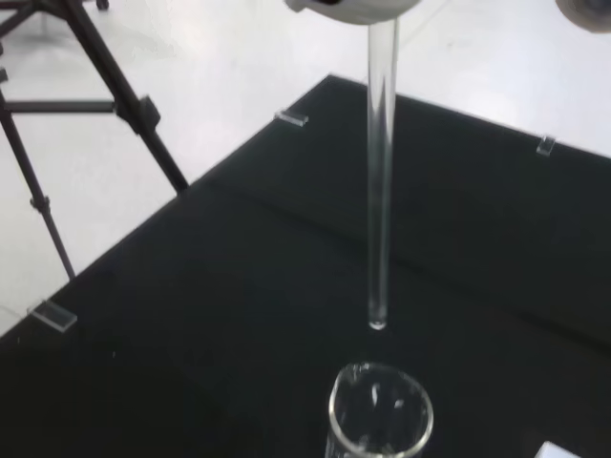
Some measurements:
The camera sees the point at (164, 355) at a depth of 0.52 m.
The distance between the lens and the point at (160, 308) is 0.55 m.
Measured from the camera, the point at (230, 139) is 2.06 m away.
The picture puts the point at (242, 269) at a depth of 0.60 m.
